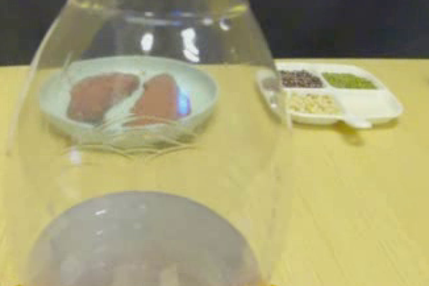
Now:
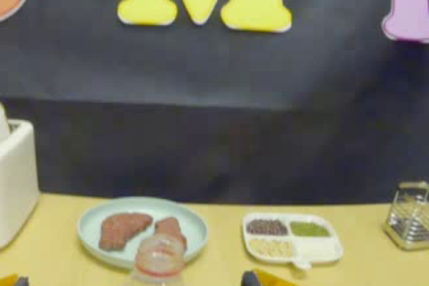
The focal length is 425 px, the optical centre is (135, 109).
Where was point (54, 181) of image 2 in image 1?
[9, 51]
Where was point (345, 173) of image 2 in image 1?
[369, 28]
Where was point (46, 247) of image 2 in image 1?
out of view
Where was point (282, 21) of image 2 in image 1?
out of view
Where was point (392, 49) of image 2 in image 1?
out of view
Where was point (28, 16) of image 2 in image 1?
out of view
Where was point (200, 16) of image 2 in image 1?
out of view
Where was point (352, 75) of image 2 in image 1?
out of view
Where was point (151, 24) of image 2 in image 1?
out of view
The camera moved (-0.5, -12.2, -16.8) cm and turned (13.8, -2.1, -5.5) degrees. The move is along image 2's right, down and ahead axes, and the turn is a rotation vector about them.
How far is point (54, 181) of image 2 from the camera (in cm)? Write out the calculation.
In image 1: (9, 51)
Lens distortion: too large to triangulate
Depth ≈ 83.5 cm
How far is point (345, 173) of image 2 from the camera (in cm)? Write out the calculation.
In image 1: (369, 28)
Lens distortion: too large to triangulate
Depth ≈ 83.8 cm
